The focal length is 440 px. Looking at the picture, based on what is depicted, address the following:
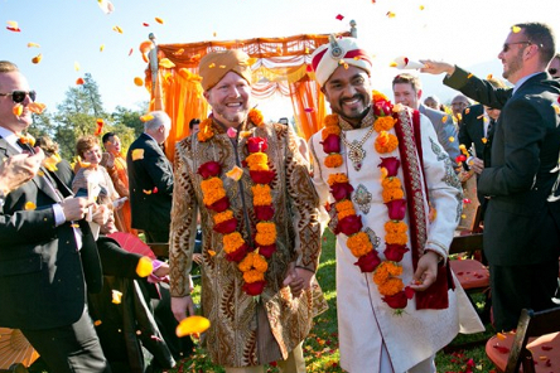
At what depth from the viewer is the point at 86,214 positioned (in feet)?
9.95

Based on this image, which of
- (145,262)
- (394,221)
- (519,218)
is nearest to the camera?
(394,221)

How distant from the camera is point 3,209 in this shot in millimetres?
2686

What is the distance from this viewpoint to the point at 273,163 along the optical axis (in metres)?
2.81

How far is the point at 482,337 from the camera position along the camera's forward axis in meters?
4.24

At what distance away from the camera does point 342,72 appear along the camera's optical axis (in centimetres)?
267

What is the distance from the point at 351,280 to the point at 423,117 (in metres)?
1.13

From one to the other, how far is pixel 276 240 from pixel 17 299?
1567mm

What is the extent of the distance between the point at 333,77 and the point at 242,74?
0.57 metres

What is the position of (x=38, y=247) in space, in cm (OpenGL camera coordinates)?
(-145, -37, -276)

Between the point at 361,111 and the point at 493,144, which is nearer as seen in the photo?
the point at 361,111

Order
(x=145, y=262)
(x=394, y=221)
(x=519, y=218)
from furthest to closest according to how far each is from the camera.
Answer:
(x=145, y=262), (x=519, y=218), (x=394, y=221)

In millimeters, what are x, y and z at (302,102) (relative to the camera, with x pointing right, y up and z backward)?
(687, 2566, -13327)

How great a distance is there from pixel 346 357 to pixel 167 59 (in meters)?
11.3

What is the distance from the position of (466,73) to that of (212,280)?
318cm

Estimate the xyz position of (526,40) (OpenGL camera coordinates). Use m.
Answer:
(1.85, 1.09, -3.15)

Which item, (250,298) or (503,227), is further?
(503,227)

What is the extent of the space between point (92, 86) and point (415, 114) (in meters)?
64.3

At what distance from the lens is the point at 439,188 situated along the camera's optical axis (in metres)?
2.63

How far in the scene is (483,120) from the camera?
6867mm

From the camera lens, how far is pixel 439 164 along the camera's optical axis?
2637 millimetres

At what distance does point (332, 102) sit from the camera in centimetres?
279

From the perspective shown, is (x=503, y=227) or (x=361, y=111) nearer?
(x=361, y=111)
